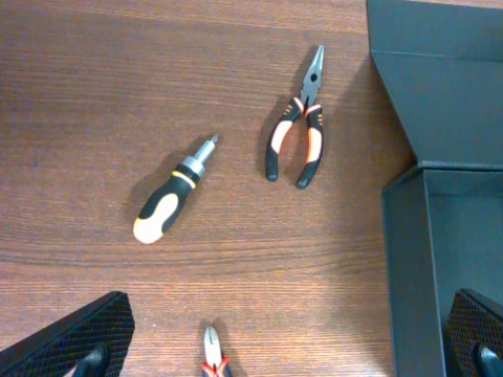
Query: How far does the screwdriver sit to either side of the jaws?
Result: 11.1 centimeters to the left
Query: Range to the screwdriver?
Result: ~29.1 centimeters
